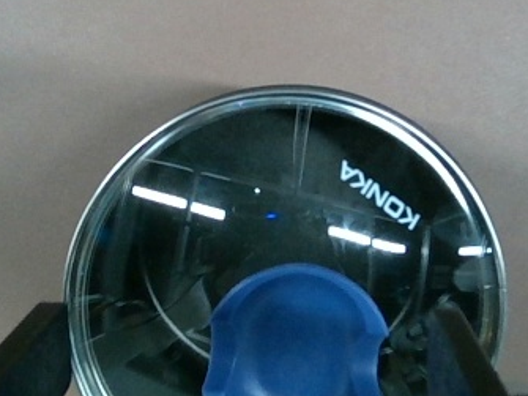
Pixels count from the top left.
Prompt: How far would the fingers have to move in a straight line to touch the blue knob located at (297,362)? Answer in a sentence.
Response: The separation between the fingertips and the blue knob located at (297,362) measures 0.03 meters.

